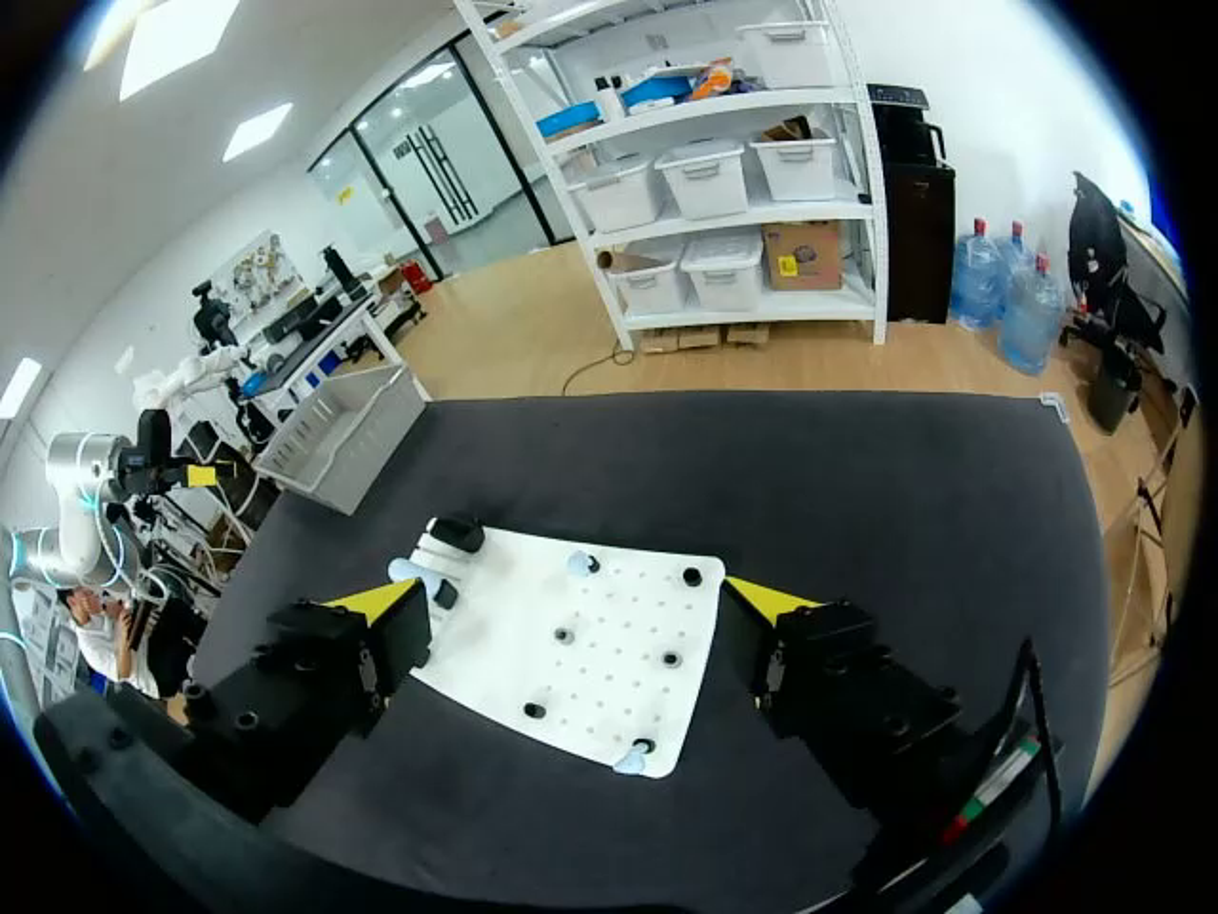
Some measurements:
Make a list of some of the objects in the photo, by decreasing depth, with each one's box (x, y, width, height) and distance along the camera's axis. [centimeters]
1. cardboard box: [639, 328, 40, 26]; 176.0 cm
2. cardboard box: [678, 326, 43, 24]; 163.7 cm
3. cardboard box: [727, 324, 42, 21]; 154.3 cm
4. white storage bin: [609, 238, 84, 78]; 153.5 cm
5. white storage bin: [681, 228, 84, 84]; 134.8 cm
6. cardboard box: [763, 221, 78, 70]; 127.3 cm
7. white metal shelf: [624, 265, 251, 66]; 127.0 cm
8. white storage bin: [569, 154, 93, 78]; 122.4 cm
9. white storage bin: [655, 139, 93, 80]; 105.2 cm
10. white metal shelf: [590, 179, 282, 70]; 97.1 cm
11. white storage bin: [750, 131, 87, 71]; 96.1 cm
12. gray plastic crate: [253, 366, 171, 148]; 65.4 cm
13. white perforated board: [411, 527, 314, 252]; 25.8 cm

